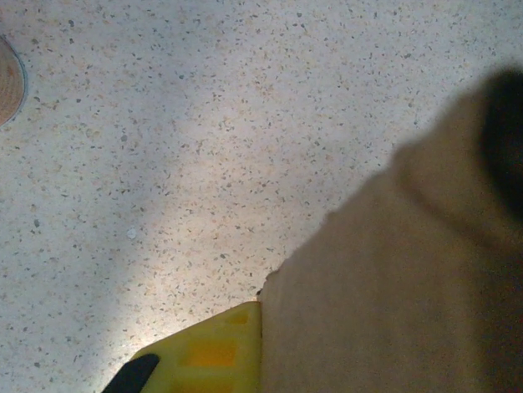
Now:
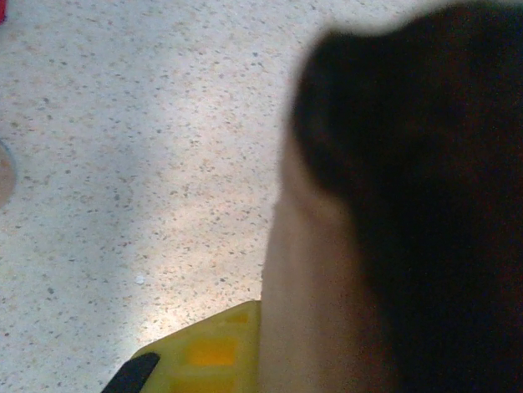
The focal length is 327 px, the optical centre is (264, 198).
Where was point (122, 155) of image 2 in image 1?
[138, 94]
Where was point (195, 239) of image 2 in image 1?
[199, 202]
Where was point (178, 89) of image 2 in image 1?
[210, 37]
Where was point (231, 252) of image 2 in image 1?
[238, 226]
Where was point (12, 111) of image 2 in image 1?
[35, 27]
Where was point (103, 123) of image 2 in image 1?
[124, 57]
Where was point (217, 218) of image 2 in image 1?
[228, 185]
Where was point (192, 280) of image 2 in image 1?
[189, 248]
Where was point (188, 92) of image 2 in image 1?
[219, 41]
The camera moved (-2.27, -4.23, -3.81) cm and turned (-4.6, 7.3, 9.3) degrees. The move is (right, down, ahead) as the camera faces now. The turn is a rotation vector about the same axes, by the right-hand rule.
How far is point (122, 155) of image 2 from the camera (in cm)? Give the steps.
In image 1: (138, 94)
Lens distortion: small
Corrected for the turn = (138, 94) rotated by (4.6, -7.3, -9.3) degrees = (64, 84)
Parallax in y = 84 − 155 = -71 px
Pixels from centre = 84 − 198 = -114 px
Depth = (focal length × move down − pixels from centre × move ahead) ÷ parallax = (327 × (-4.23) − (-114) × (-3.81)) ÷ (-71) = (-1383.21 − 434.34) ÷ (-71) = -1817.55 ÷ (-71) = 25.6 cm
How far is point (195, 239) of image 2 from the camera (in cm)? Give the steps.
In image 1: (199, 202)
Lens distortion: small
Corrected for the turn = (199, 202) rotated by (4.6, -7.3, -9.3) degrees = (154, 190)
Parallax in y = 190 − 239 = -49 px
Pixels from centre = 190 − 198 = -8 px
Depth = (focal length × move down − pixels from centre × move ahead) ÷ parallax = (327 × (-4.23) − (-8) × (-3.81)) ÷ (-49) = (-1383.21 − 30.48) ÷ (-49) = -1413.69 ÷ (-49) = 28.9 cm
